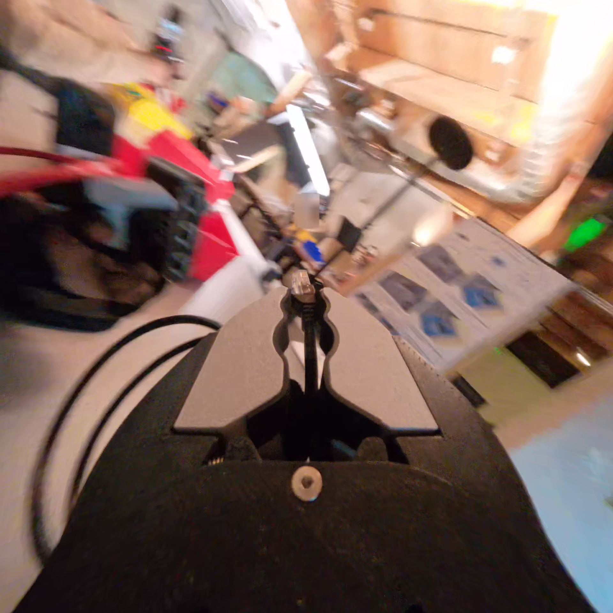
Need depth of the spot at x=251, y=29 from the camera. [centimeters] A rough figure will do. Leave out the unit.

454

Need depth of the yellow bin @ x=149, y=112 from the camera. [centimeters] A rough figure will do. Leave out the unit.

111

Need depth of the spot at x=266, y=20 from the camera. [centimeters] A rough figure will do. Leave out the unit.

434

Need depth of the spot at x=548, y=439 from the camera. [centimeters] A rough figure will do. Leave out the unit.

341

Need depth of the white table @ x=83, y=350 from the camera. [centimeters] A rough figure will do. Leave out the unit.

27

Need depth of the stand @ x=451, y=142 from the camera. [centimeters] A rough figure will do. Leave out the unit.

159

